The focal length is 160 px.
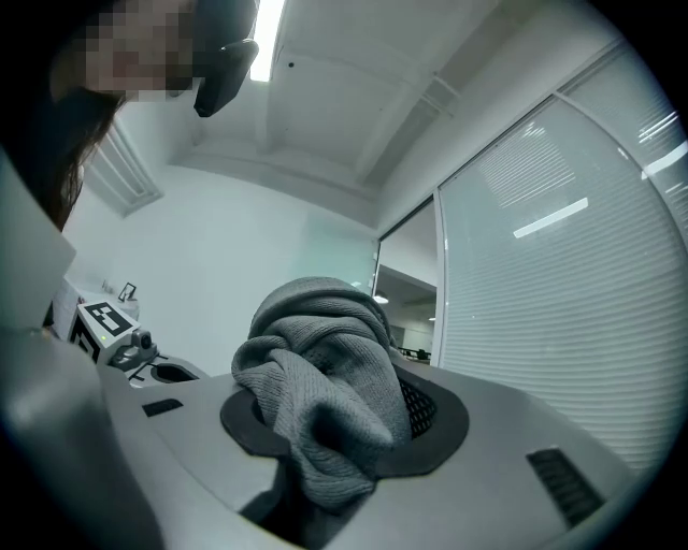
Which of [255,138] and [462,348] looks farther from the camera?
[255,138]

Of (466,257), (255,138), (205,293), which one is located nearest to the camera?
(466,257)

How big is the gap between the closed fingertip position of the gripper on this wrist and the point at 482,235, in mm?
954

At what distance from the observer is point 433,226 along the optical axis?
248.9cm

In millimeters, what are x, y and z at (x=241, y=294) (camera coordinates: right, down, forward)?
(-965, 189, 1359)

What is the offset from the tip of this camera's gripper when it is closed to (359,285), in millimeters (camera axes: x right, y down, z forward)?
(165, 62, 1634)

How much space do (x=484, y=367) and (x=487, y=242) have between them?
581mm

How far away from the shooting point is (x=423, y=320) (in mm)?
5372

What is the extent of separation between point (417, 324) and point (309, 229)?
5.25m

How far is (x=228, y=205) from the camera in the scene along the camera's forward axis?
4.834ft

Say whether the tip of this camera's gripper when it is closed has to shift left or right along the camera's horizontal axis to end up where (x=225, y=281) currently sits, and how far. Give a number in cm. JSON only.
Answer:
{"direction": "left", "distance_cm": 112.0}

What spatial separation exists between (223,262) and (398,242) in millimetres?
2233

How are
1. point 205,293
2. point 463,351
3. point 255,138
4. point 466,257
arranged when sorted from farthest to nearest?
point 255,138, point 205,293, point 466,257, point 463,351

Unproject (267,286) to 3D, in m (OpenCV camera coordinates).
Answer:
(-0.737, 0.111, 1.452)

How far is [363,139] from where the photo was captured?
184.5 cm

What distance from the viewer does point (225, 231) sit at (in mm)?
1412

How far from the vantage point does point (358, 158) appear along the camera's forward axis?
7.050ft

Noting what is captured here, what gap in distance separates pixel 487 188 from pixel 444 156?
68.4cm

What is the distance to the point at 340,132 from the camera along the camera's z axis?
5.876 feet

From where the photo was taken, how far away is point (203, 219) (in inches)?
53.30

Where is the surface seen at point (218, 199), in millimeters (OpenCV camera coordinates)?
(-1407, -842, 1448)

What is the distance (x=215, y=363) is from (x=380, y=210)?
2638 millimetres

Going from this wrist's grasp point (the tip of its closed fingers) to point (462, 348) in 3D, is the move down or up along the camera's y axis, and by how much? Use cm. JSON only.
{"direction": "down", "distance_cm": 28.9}

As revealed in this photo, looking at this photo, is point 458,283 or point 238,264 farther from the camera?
point 238,264

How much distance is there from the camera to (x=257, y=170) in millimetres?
1832

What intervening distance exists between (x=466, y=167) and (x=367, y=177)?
177.1 centimetres

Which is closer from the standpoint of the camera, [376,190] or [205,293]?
[205,293]
